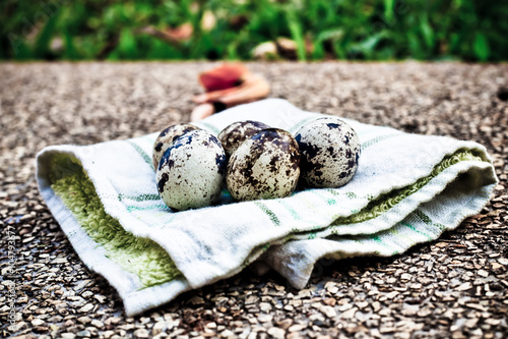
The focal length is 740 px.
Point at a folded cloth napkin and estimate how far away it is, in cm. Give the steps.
Position in the image: (256, 229)
Endpoints: (61, 225), (492, 188)
Span in the image = √((492 - 61)² + (225 - 188)²) = 433 px
Actual span ≈ 16.2 cm
Distance from the camera = focal length · actual span / span in the image = 740 · 16.2 / 433 = 27.7 cm
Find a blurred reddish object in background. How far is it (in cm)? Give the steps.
Position in the image: (228, 89)
Endpoints: (194, 101), (262, 76)
Span in the image = √((262 - 194)² + (101 - 76)²) = 72 px
Actual span ≈ 4.5 cm
Distance from the camera = focal length · actual span / span in the image = 740 · 4.5 / 72 = 46.2 cm
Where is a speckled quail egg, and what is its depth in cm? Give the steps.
Position in the image: (191, 171)
Endpoints: (175, 209), (208, 132)
Span in the image = √((208 - 175)² + (209 - 132)²) = 84 px
Actual span ≈ 3.1 cm
Distance from the camera = focal length · actual span / span in the image = 740 · 3.1 / 84 = 27.3 cm
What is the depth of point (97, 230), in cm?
28.9
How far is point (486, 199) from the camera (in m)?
0.30
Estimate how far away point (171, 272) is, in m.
0.25
